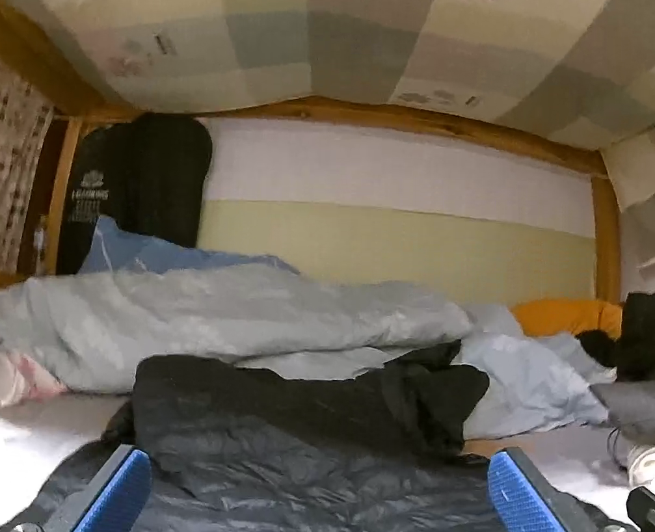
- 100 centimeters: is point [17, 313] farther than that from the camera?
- No.
